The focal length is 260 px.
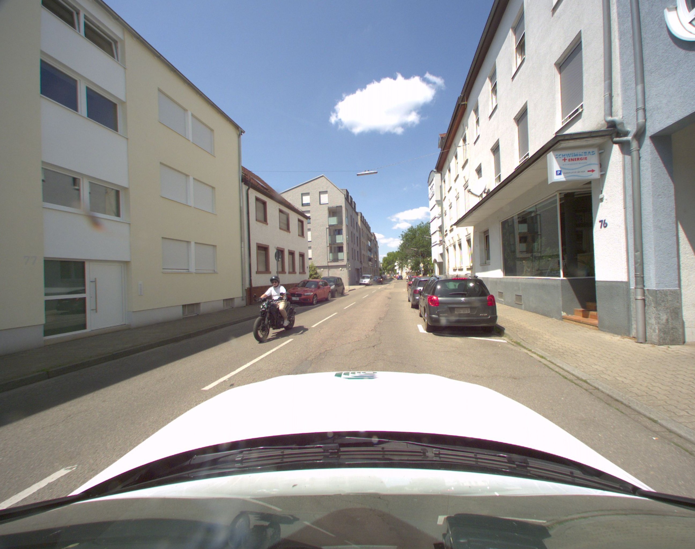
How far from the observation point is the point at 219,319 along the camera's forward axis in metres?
9.11

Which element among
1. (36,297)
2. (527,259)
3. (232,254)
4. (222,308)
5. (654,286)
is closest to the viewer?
(654,286)

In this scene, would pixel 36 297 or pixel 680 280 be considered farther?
pixel 36 297

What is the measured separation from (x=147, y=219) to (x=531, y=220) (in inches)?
512

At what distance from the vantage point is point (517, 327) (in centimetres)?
643

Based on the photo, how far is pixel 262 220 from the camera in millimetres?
16269

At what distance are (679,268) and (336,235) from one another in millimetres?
37717

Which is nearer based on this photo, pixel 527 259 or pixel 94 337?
pixel 94 337

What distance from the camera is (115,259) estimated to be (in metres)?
8.16

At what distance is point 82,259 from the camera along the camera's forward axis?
7324mm

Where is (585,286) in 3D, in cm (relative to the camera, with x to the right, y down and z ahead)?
(614, 34, 686)

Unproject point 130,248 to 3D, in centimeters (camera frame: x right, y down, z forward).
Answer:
(-716, -78, 842)

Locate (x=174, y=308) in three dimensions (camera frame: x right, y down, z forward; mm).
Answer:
(-6830, 1333, 9979)

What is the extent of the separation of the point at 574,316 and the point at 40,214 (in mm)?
13405

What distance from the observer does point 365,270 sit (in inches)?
2473

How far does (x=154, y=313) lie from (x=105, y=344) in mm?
3636

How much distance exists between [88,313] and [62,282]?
3.43 feet

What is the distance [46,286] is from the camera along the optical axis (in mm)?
6400

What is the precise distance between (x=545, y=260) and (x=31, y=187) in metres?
14.0

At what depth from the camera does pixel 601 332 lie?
17.9 feet

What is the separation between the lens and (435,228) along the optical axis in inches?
1088

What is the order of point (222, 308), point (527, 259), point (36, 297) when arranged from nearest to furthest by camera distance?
1. point (36, 297)
2. point (527, 259)
3. point (222, 308)

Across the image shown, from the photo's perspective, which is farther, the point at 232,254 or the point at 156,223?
the point at 232,254
